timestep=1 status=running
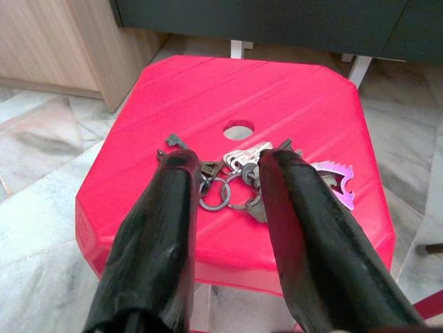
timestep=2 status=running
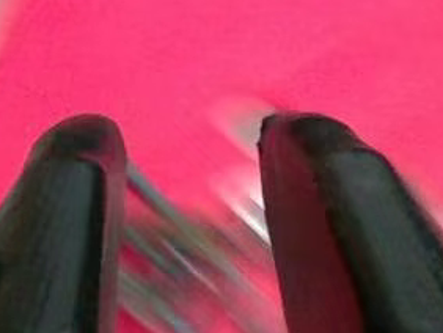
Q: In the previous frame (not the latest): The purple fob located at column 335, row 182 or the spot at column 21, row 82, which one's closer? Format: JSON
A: {"estimate": "purple fob located at column 335, row 182"}
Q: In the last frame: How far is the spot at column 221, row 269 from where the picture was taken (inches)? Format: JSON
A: {"estimate_in": 7.7}
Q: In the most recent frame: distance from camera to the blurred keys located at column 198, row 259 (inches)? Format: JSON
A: {"estimate_in": 7.7}
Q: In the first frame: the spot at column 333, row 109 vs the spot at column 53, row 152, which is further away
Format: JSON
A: {"estimate": "spot at column 53, row 152"}
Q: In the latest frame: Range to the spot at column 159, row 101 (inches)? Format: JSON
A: {"estimate_in": 9.7}
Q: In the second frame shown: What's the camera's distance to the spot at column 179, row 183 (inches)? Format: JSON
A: {"estimate_in": 8.8}
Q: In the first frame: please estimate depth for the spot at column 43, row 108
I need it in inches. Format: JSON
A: {"estimate_in": 38.7}
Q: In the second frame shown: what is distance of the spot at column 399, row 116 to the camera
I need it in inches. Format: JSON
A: {"estimate_in": 10.0}
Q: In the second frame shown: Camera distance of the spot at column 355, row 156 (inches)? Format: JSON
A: {"estimate_in": 2.9}
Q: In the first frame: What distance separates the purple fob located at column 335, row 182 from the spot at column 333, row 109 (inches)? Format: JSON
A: {"estimate_in": 3.9}
